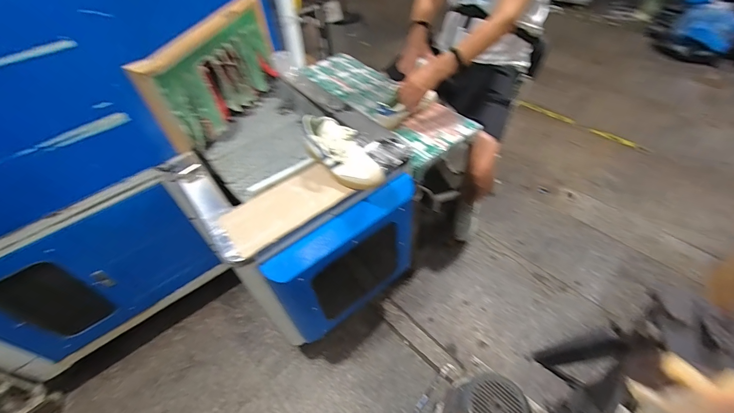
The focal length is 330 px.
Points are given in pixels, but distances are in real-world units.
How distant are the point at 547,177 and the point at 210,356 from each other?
6.790 ft

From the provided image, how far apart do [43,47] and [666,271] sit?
236.7cm

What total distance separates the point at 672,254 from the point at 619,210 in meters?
0.311

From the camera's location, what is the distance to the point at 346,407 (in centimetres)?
125.9

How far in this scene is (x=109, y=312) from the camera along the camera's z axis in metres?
1.213

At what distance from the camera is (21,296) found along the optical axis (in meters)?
0.980

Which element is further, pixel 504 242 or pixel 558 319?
pixel 504 242

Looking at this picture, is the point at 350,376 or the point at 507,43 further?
the point at 350,376

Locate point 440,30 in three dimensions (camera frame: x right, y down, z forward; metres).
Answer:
(0.300, -0.711, 1.341)

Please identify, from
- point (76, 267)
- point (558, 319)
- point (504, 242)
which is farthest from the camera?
point (504, 242)

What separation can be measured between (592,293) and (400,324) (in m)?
0.872

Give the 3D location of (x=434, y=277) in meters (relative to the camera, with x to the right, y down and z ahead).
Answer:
(0.316, 0.332, 1.544)

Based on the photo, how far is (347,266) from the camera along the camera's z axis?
1.315 meters

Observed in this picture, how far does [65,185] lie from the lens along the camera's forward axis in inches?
36.49

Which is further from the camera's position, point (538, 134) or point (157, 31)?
point (538, 134)

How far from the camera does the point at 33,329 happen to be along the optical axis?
1.070 metres

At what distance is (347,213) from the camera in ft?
2.991

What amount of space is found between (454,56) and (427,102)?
0.644 feet

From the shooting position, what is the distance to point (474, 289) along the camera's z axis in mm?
1516

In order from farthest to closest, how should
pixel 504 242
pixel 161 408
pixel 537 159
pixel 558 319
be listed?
pixel 537 159, pixel 504 242, pixel 558 319, pixel 161 408

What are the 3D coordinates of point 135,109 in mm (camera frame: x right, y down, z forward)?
(-639, -269, 915)

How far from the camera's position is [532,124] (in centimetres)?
222.0

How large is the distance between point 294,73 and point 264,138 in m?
0.343
